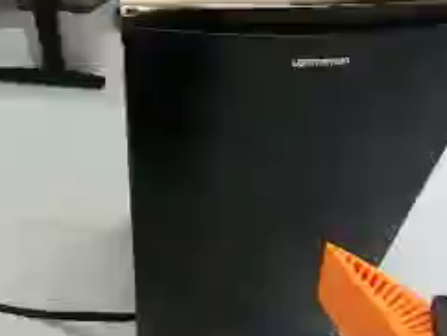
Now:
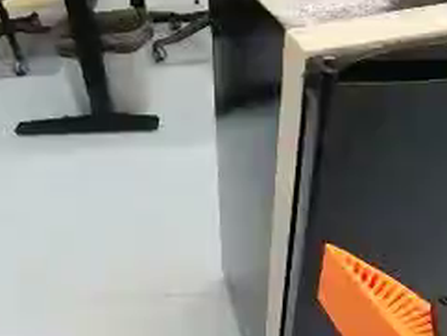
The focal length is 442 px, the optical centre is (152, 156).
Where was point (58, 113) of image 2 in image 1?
[13, 63]
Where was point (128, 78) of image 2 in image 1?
[80, 38]
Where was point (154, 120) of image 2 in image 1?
[100, 80]
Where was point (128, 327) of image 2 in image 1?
[39, 250]
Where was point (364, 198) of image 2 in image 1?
[173, 123]
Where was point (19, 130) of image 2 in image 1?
out of view
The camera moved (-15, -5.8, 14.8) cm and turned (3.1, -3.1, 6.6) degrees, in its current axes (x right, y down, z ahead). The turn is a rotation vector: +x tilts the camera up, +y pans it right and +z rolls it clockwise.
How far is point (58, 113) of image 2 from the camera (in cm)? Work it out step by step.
Match in image 1: (13, 63)
Lens distortion: small
Corrected for the turn = (13, 63) rotated by (-3.1, 3.1, -6.6) degrees = (32, 104)
Shift in x = 32 − 58 = -26 px
Pixels from centre = 32 − 152 = -120 px
Depth = (focal length × move right − pixels from centre × move ahead) ÷ shift = (442 × (-15) − (-120) × 14.8) ÷ (-26) = (-6630 − (-1776)) ÷ (-26) = -4854 ÷ (-26) = 186.7 cm
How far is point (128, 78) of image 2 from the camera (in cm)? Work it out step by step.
Match in image 1: (80, 38)
Lens distortion: small
Corrected for the turn = (80, 38) rotated by (-3.1, 3.1, -6.6) degrees = (94, 72)
Shift in x = 94 − 128 = -34 px
Pixels from centre = 94 − 152 = -58 px
Depth = (focal length × move right − pixels from centre × move ahead) ÷ shift = (442 × (-15) − (-58) × 14.8) ÷ (-34) = (-6630 − (-858.4)) ÷ (-34) = -5771.6 ÷ (-34) = 169.8 cm
